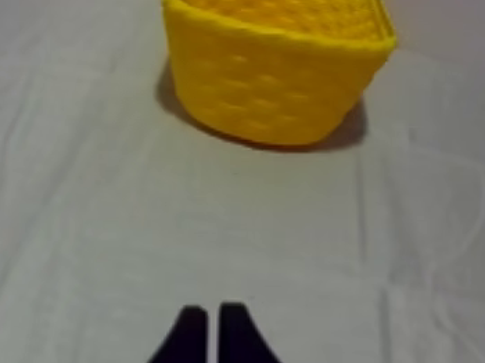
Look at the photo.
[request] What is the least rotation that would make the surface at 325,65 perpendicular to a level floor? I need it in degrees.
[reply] 8
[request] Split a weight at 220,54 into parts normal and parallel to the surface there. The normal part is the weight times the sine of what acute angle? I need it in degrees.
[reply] 9
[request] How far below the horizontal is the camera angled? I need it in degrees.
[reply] 42
